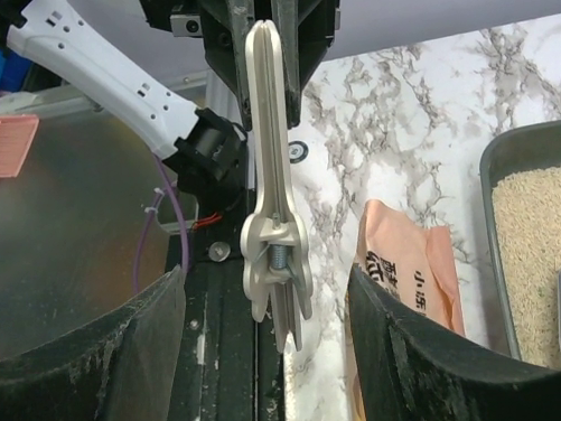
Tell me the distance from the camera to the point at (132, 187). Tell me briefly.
The scene depth at the point at (132, 187) is 692 millimeters.
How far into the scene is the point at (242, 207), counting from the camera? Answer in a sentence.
Relative to the camera, the point at (242, 207) sits at a depth of 616 millimeters.
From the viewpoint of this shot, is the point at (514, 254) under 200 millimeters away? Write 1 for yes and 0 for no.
0
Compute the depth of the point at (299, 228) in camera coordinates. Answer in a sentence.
The z-distance from the camera to the point at (299, 228) is 143 millimeters.
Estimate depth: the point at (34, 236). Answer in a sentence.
The range from the camera to the point at (34, 236) is 690 millimeters.
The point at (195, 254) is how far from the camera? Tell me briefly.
The point at (195, 254) is at a depth of 596 millimeters.
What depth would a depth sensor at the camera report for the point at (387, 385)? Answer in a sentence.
Looking through the camera, the point at (387, 385) is about 92 millimeters away.
